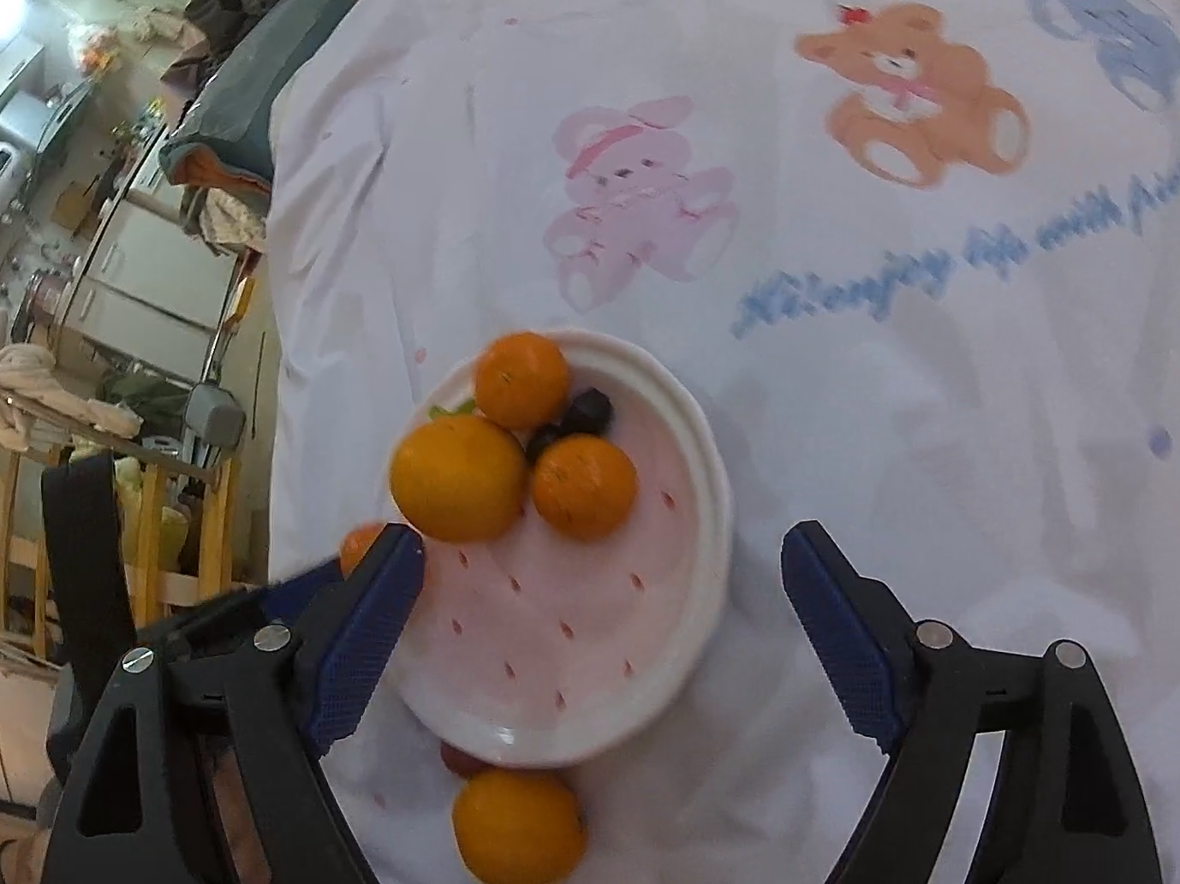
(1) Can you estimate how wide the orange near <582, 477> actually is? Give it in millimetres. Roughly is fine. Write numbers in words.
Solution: Forty-three millimetres
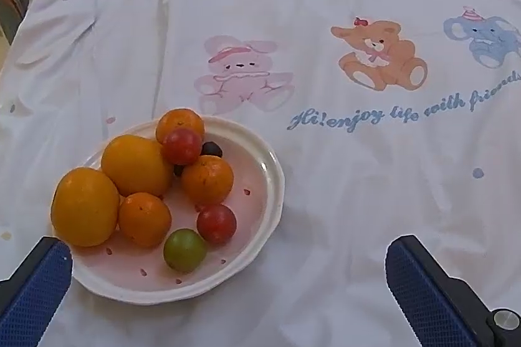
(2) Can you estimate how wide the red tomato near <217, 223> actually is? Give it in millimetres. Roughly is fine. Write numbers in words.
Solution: Thirty-one millimetres
